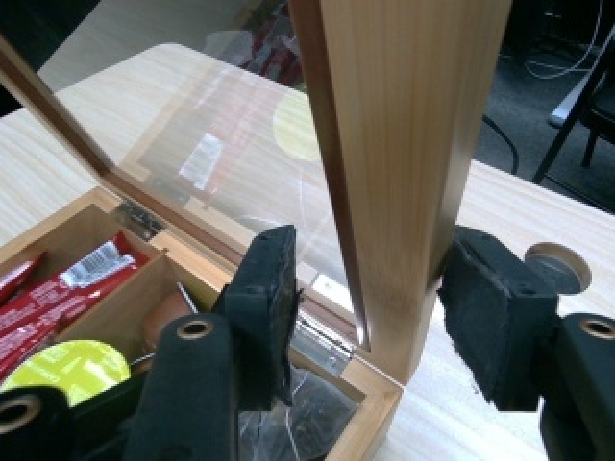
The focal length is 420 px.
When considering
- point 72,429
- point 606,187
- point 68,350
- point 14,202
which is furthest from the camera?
point 606,187

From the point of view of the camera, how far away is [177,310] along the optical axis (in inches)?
9.24

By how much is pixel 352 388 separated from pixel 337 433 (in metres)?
0.020

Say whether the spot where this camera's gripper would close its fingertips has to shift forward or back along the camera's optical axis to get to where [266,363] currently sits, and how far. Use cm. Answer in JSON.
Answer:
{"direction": "back", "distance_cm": 4.3}

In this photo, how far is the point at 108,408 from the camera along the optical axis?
6.2 centimetres

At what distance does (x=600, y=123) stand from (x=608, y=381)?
999mm

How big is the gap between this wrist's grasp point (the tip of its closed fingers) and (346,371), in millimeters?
99

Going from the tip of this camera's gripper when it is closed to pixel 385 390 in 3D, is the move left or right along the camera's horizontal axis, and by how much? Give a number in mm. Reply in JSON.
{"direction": "right", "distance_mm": 19}

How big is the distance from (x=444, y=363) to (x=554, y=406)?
216 mm

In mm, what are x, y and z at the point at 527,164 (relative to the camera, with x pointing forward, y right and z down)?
(1315, 719, -216)

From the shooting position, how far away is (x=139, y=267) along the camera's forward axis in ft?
0.842

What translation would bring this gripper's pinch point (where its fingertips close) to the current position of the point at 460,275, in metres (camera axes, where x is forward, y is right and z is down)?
(-0.027, 0.016, 0.003)

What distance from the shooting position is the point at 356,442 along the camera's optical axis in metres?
0.172

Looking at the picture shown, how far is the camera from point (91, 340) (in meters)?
0.210

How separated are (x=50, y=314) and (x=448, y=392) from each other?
9.09 inches

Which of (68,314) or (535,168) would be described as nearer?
(68,314)

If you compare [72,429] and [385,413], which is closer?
[72,429]

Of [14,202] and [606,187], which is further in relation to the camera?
[606,187]

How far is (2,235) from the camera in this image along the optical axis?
35.7 cm

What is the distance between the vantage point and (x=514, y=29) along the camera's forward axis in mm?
1499

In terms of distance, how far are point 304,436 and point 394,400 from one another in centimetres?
4.4

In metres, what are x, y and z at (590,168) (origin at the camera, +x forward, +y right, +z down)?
(1.298, 0.925, -0.204)

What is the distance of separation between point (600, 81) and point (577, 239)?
0.757 meters

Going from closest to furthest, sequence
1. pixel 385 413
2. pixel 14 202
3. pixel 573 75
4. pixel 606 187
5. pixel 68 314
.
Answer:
pixel 385 413 → pixel 68 314 → pixel 14 202 → pixel 606 187 → pixel 573 75

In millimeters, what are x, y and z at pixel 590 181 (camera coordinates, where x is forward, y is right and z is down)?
(1261, 899, -155)

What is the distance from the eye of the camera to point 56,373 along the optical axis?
196mm

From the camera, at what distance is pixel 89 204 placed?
27.0cm
